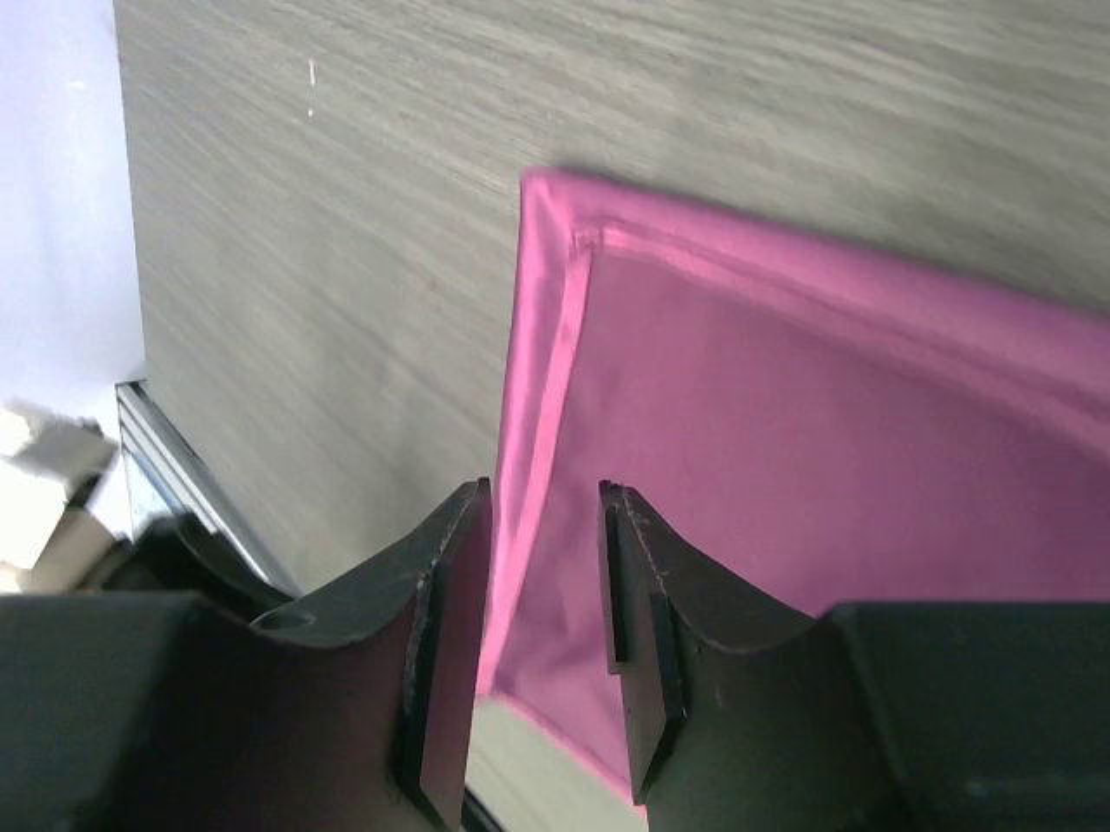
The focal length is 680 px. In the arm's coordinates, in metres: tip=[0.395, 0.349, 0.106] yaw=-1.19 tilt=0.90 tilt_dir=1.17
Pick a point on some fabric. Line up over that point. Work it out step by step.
Fabric: at (857, 423)
Going straight down, the gripper lands at: (735, 414)
Error right in the image ≈ 0.036 m
Error up in the image ≈ 0.005 m
Image right, in the arm's axes = (cos(yaw), sin(yaw)) = (cos(-1.19), sin(-1.19)) = (0.372, -0.928)
Image up, in the arm's axes = (-sin(yaw), cos(yaw)) = (0.928, 0.372)
Move = error right · image right + error up · image up = 0.036 · (0.372, -0.928) + 0.005 · (0.928, 0.372) = (0.018, -0.032) m
New position = tip + move = (0.395, 0.349) + (0.018, -0.032) = (0.413, 0.317) m
Distance to move = √(0.018² + (-0.032)²) = 0.037 m
Lined up before moving (within 0.02 m)? 0.037 ≥ 0.02, so no
